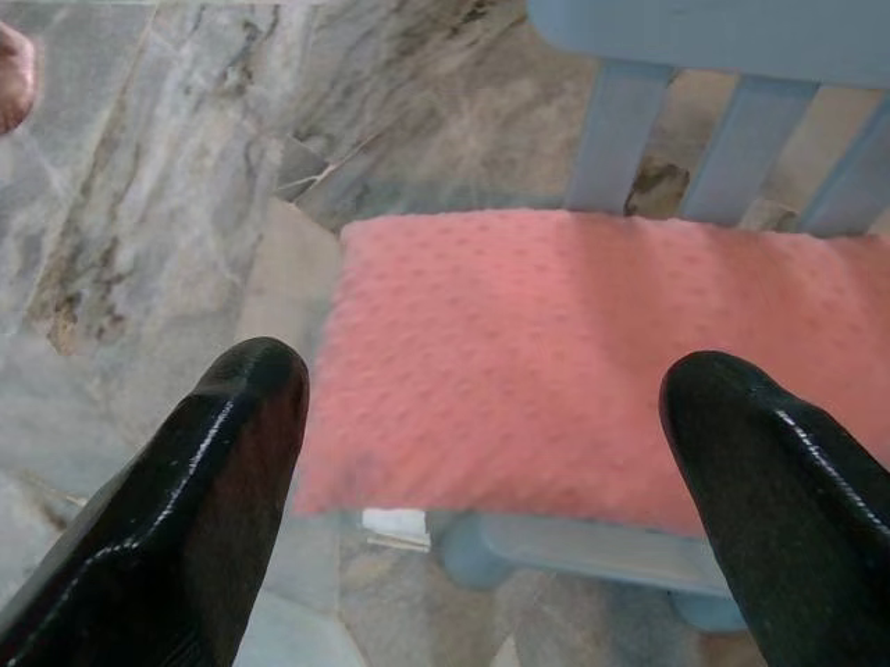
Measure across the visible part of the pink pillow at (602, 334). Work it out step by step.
True size: about 20.7 cm
Edge pixels: (591, 517), (609, 219)
Apparent size = sqrt((609 - 591)^2 + (517 - 219)^2) = 299 px
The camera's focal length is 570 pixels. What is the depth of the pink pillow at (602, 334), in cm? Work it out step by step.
Depth = focal length * true size / apparent size = 570 * 20.7 / 299 = 39.5 cm
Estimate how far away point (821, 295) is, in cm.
36.8
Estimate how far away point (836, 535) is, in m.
0.061
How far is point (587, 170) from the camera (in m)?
0.411
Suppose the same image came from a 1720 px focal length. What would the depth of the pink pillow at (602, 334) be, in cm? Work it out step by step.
Depth = focal length * true size / apparent size = 1720 * 20.7 / 299 = 119.1 cm
